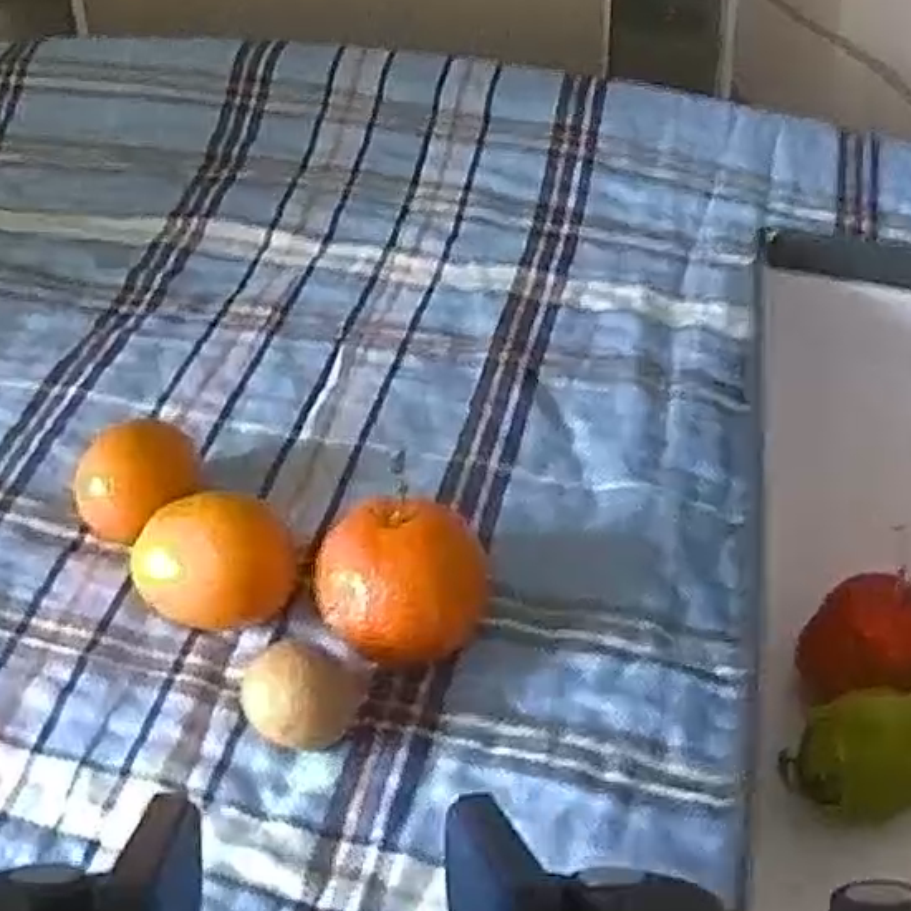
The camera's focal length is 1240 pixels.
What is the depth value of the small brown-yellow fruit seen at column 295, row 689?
25.0 centimetres.
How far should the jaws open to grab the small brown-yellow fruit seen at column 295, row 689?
2.5 centimetres.
